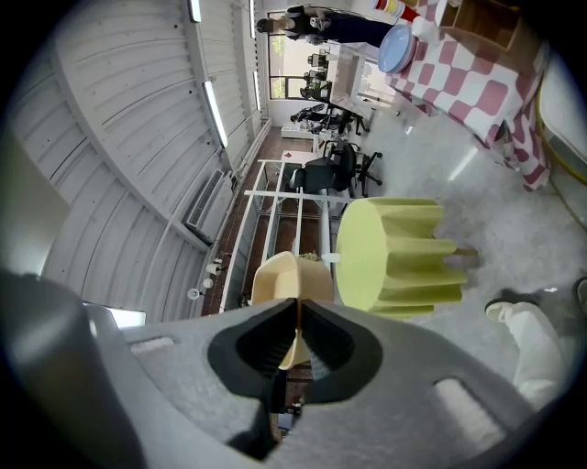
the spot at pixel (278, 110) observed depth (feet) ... 15.7
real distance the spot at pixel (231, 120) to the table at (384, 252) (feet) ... 15.2
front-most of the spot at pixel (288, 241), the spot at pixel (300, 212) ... spot at pixel (300, 212)
